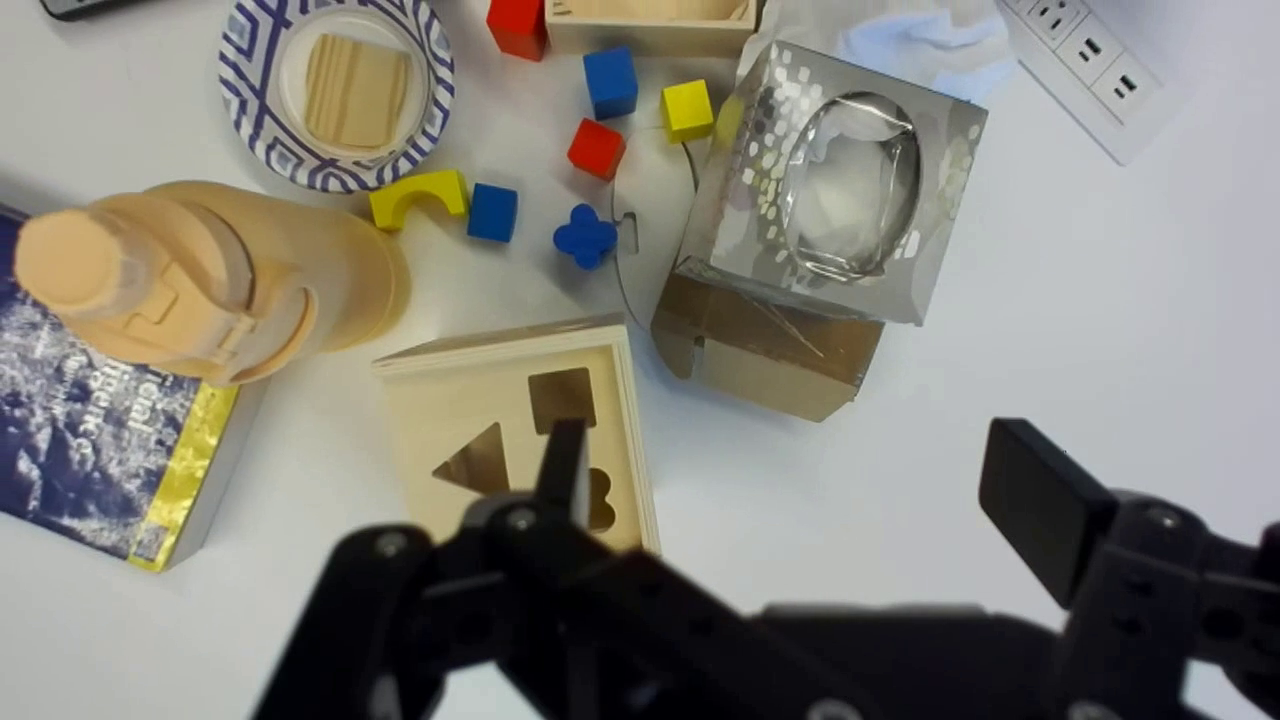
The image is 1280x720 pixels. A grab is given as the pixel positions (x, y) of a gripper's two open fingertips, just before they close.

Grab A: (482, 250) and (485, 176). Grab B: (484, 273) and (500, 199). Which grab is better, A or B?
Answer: A

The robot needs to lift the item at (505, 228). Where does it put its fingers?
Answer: [[477, 263], [510, 165]]

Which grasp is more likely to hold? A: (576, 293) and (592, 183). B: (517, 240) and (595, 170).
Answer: A

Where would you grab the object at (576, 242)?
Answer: [[554, 214], [617, 264]]

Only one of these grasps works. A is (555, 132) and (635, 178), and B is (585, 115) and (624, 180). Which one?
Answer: A

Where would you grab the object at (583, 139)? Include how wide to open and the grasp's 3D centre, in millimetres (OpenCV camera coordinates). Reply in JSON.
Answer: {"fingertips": [[558, 130], [632, 179]], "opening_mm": 62, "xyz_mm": [-36, -146, 515]}

